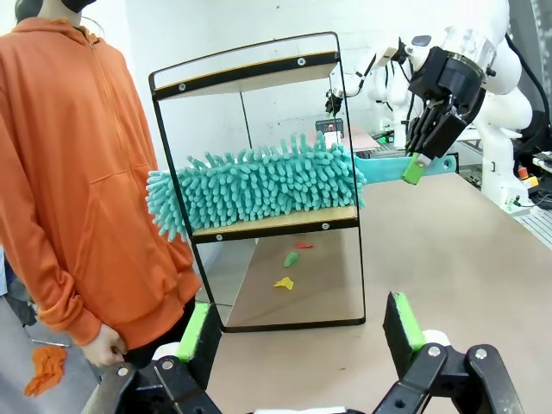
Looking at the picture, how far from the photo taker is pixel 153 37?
196.0 cm

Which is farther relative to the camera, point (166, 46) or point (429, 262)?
point (166, 46)

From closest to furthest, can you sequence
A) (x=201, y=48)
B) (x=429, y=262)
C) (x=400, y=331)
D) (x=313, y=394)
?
1. (x=400, y=331)
2. (x=313, y=394)
3. (x=429, y=262)
4. (x=201, y=48)

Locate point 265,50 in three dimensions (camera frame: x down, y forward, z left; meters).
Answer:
(-0.162, 0.286, 0.011)

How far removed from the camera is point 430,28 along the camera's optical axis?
9.668ft

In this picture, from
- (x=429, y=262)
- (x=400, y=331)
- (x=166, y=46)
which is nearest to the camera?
(x=400, y=331)

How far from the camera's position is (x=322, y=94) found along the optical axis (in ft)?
11.269

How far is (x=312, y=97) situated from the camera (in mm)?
3463

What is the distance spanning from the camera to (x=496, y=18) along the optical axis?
29.8 centimetres

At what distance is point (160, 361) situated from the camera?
9.5cm

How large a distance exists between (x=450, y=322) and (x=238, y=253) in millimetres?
451

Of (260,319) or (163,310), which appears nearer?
(260,319)

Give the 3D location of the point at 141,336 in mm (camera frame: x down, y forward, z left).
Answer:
(243, 536, 264)

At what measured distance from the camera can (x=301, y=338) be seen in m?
0.397

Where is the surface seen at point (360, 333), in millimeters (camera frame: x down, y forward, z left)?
(161, 384, -112)

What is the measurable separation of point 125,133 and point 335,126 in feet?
6.506

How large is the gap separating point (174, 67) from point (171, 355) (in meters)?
0.298

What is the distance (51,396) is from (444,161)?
2.003 metres

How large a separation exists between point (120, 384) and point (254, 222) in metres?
0.299

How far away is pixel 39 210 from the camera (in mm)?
382

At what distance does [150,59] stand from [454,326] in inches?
90.54

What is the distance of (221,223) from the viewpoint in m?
0.385

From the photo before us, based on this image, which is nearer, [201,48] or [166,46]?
[166,46]
